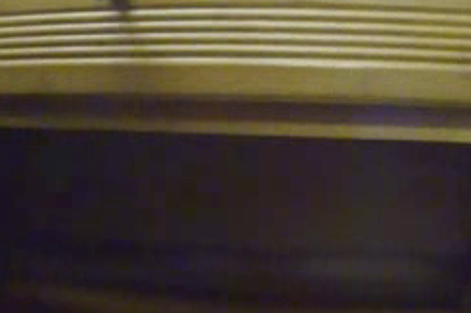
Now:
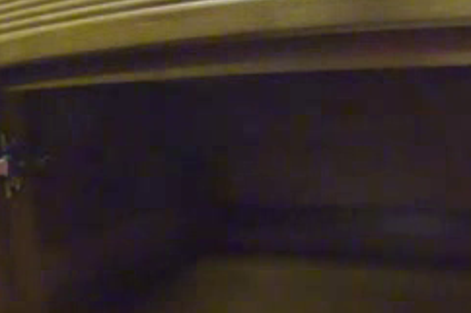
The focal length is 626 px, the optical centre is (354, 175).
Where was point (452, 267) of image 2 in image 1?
[231, 301]
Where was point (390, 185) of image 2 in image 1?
[177, 223]
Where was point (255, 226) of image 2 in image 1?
[55, 256]
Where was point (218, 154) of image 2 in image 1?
[23, 186]
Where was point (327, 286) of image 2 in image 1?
out of view
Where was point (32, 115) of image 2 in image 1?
out of view
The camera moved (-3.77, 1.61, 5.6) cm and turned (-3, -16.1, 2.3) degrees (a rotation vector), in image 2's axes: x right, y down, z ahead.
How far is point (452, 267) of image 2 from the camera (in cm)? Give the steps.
Same point in image 1: (231, 301)
Lens distortion: too large to triangulate
Estimated depth ≈ 60.6 cm
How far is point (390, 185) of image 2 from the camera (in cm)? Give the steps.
Same point in image 1: (177, 223)
Lens distortion: too large to triangulate
Estimated depth ≈ 66.2 cm
